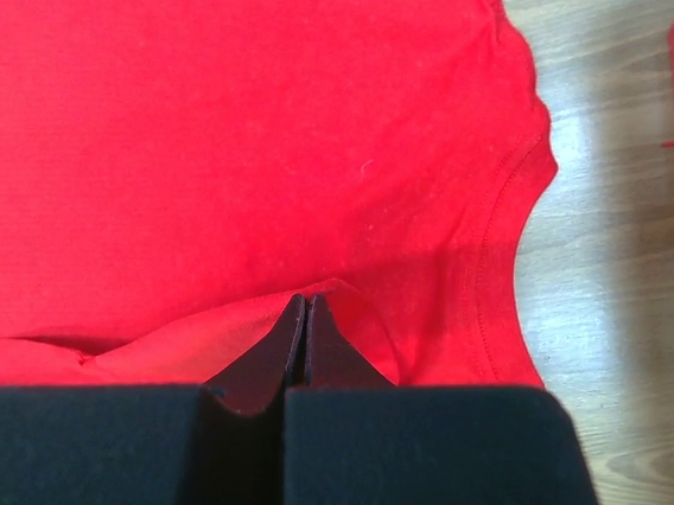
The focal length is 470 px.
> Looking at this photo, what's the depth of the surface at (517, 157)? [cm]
24.5cm
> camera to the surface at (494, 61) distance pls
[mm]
244mm
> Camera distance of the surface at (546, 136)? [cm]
24.2cm
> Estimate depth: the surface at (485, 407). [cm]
3.3cm
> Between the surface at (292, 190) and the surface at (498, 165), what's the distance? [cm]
11.7cm
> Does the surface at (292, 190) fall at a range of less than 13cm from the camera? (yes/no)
no
